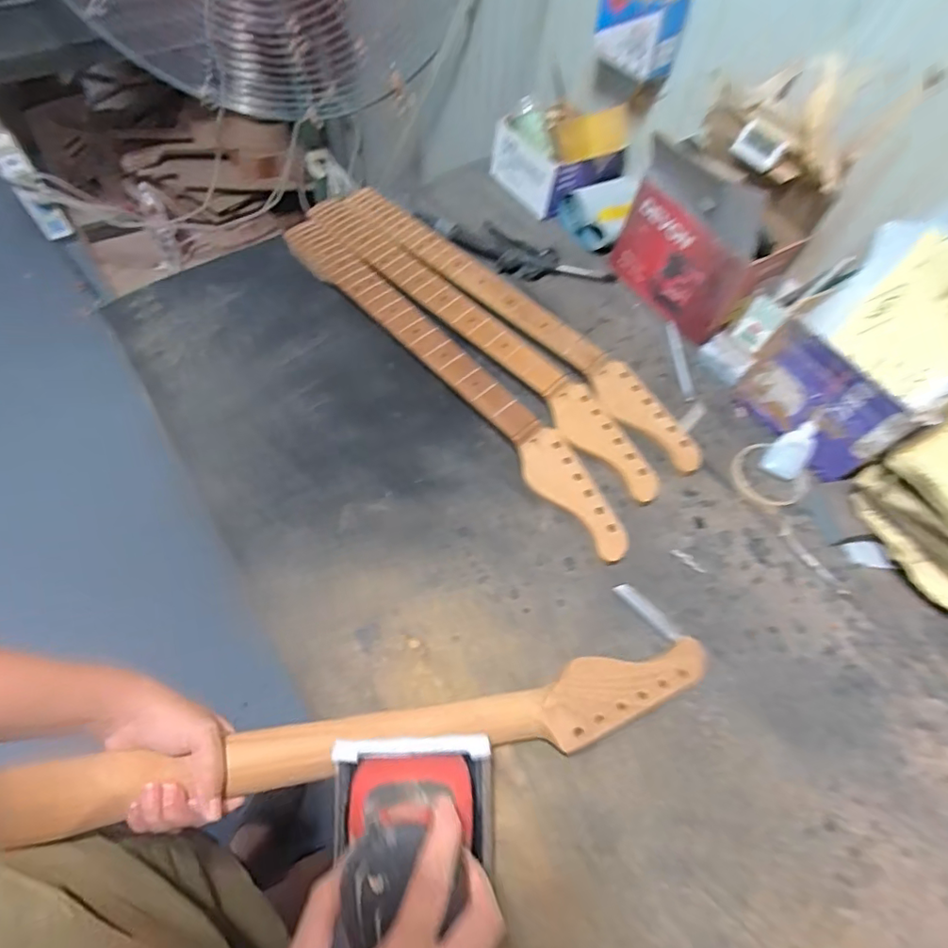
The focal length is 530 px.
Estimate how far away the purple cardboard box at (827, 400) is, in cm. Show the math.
Edges: (763, 347), (887, 450)
Actual size: about 19.3 cm
Size in the image = sqrt((887 - 763)^2 + (450 - 347)^2) = 161 px
Depth = focal length * actual size / size in the image = 530 * 19.3 / 161 = 63.5 cm
